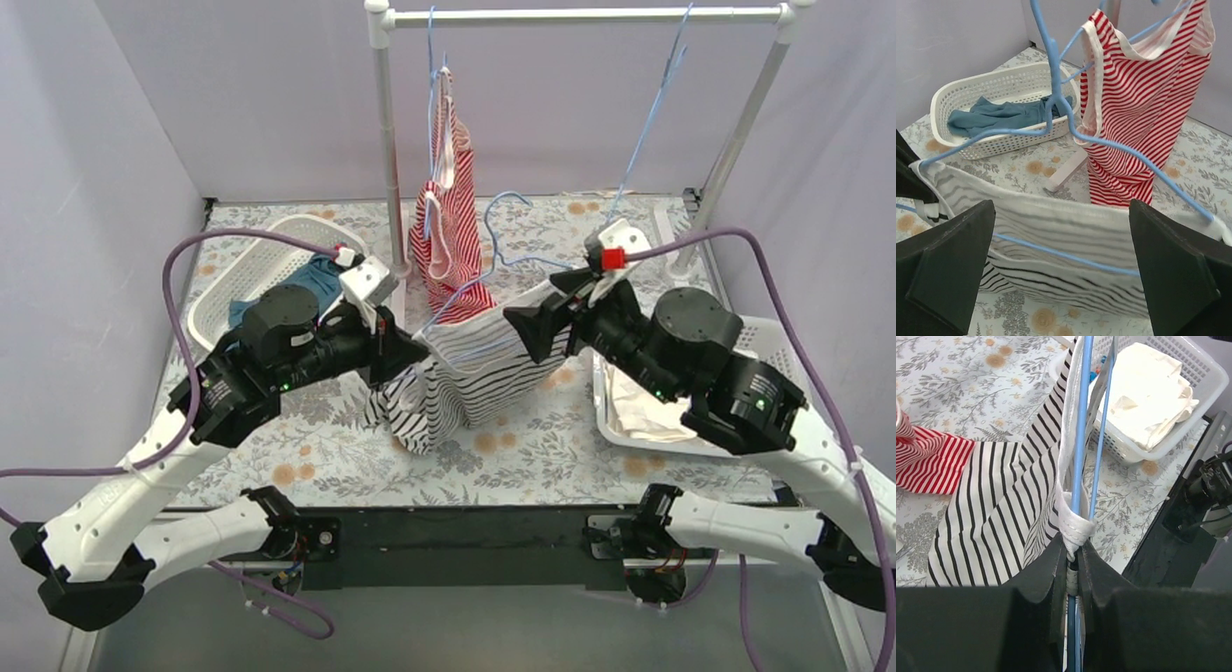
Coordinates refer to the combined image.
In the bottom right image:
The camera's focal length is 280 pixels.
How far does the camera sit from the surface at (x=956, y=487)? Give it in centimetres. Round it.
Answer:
47 cm
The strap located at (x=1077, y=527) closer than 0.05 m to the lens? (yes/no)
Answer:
no
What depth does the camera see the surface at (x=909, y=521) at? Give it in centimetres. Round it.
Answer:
44 cm
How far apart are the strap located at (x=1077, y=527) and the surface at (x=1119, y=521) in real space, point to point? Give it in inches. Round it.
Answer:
16 in
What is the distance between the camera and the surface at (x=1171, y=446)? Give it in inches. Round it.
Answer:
19 in
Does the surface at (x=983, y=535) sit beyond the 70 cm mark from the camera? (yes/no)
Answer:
no
